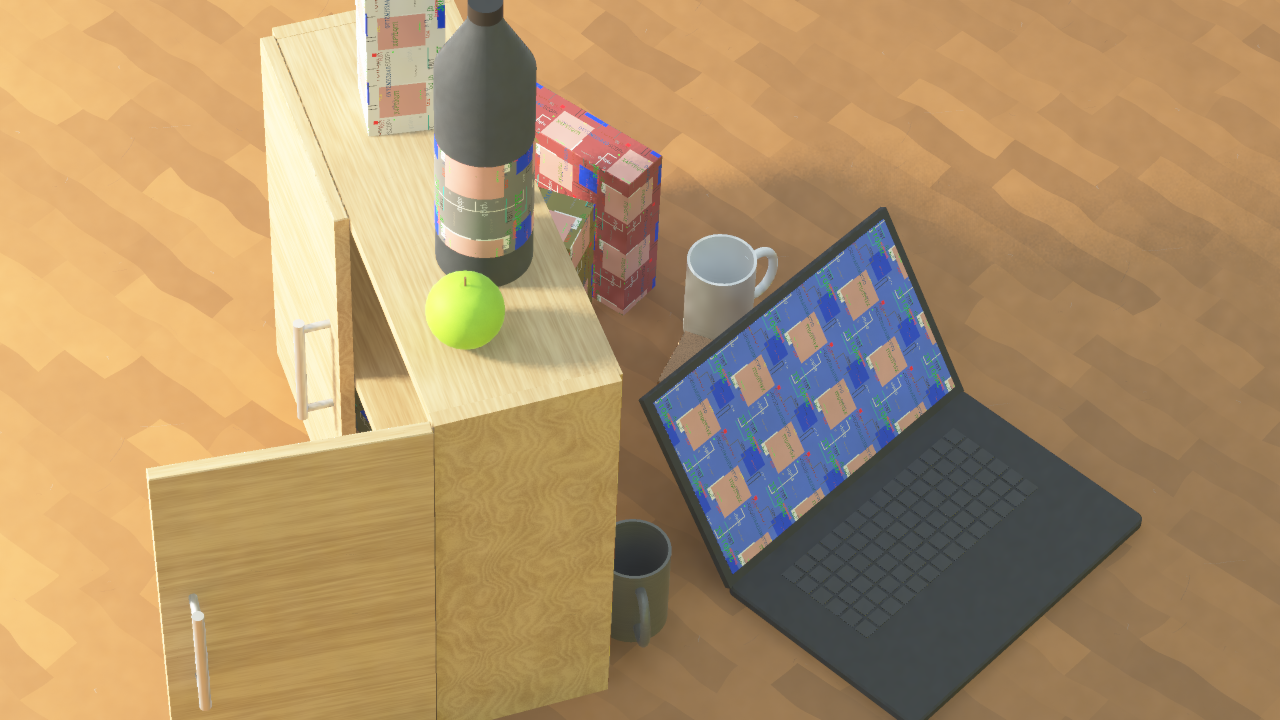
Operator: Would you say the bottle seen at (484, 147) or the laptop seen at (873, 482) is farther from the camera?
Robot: The laptop
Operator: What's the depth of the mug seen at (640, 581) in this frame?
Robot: 3.73 meters
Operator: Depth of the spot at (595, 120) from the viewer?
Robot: 3.98 meters
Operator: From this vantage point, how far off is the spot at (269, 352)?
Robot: 4.03 meters
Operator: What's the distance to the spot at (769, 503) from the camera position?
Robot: 3.86 meters
